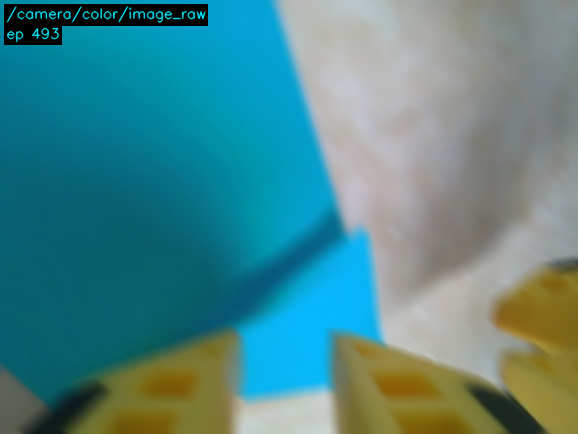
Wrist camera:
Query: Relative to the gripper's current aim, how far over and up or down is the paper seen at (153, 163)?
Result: Roughly 33mm to the left and 46mm up.
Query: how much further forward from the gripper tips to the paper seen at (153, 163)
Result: That'd be 15mm.
